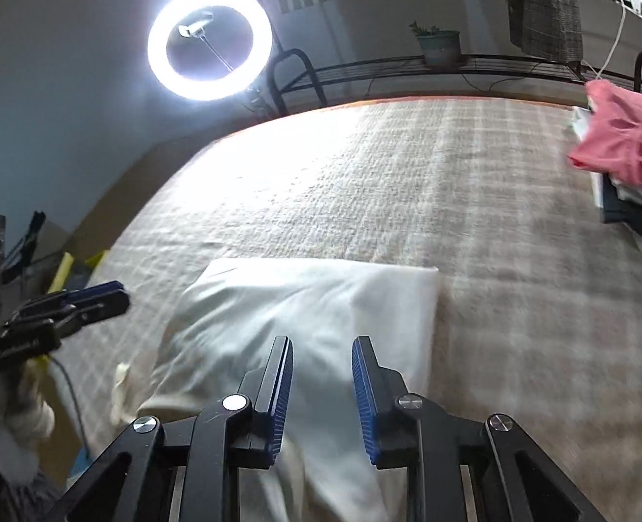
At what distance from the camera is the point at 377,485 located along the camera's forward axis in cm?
13.2

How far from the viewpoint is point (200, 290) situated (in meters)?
0.256

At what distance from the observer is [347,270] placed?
8.92 inches

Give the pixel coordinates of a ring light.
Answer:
(210,90)

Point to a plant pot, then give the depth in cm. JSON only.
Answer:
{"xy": [438, 47], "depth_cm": 72.2}

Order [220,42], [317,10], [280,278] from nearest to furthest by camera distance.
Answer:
[280,278] → [220,42] → [317,10]

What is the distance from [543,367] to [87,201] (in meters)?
2.849

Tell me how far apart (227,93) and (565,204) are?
643 mm

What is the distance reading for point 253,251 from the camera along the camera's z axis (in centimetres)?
32.1

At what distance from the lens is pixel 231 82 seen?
0.550 metres

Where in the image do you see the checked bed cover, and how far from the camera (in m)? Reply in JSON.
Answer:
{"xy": [475, 235], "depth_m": 0.231}

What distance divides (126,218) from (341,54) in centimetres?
150.5

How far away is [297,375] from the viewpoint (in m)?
0.181

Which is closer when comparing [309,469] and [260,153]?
[309,469]

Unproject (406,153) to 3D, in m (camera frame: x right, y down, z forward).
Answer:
(0.104, -0.131, 0.340)

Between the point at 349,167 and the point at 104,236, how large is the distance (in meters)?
1.814

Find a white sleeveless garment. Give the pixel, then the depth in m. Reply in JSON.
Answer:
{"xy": [308, 304], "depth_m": 0.214}

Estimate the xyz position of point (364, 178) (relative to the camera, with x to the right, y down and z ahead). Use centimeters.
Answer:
(4.9, -9.4, 33.4)

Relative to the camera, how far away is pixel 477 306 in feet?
0.629

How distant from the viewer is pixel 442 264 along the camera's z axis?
0.733ft

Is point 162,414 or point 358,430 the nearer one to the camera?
point 358,430
